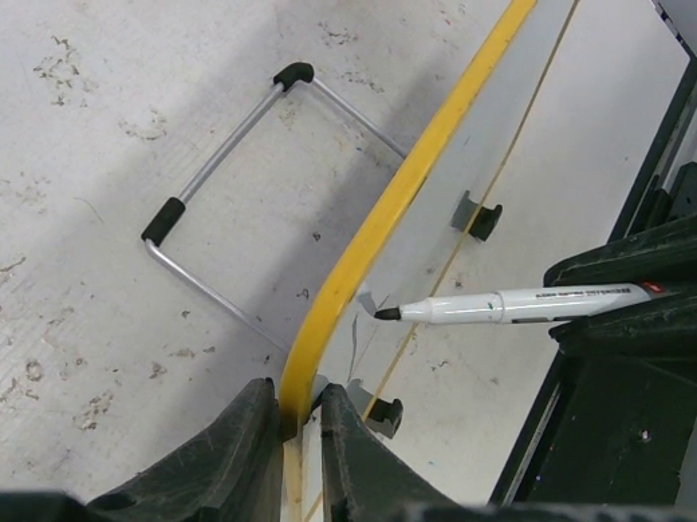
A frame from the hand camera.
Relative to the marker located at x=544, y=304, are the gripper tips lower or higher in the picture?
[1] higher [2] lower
[2] lower
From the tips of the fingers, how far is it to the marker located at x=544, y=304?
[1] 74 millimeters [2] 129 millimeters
[1] 74 millimeters
